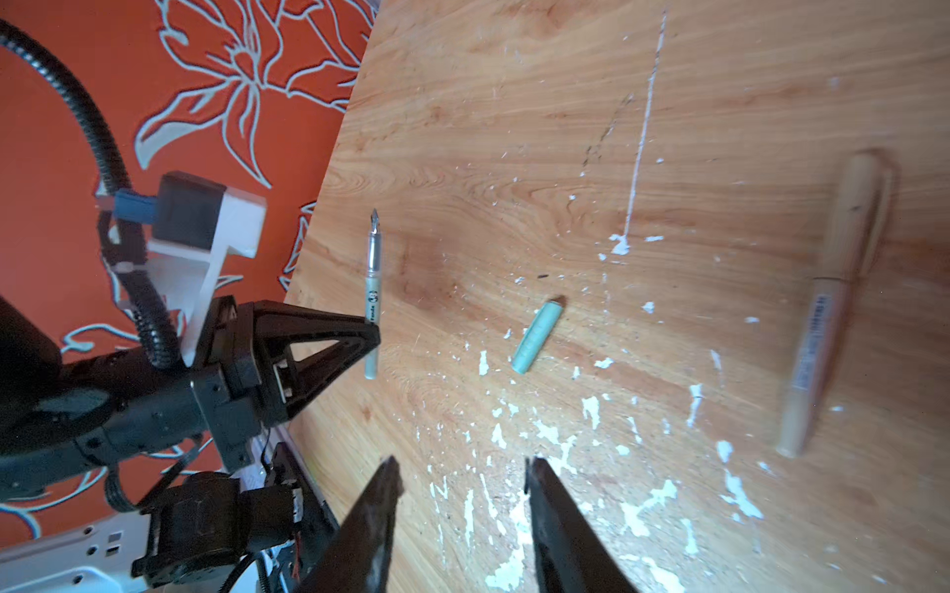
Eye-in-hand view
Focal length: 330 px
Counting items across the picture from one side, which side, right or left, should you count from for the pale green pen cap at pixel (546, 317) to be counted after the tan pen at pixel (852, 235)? right
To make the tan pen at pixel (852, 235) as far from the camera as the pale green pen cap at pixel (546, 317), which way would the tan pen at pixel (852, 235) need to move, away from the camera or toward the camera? away from the camera
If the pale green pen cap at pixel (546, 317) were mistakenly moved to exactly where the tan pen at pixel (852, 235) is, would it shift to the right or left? right
